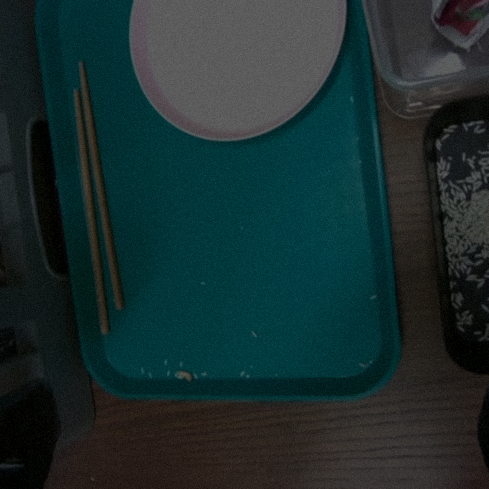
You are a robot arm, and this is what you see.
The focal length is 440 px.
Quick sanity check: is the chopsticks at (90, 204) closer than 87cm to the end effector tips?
Yes
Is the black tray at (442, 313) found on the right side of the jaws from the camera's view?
Yes
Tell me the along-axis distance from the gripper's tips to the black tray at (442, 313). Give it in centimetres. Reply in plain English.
The black tray at (442, 313): 21.3cm.
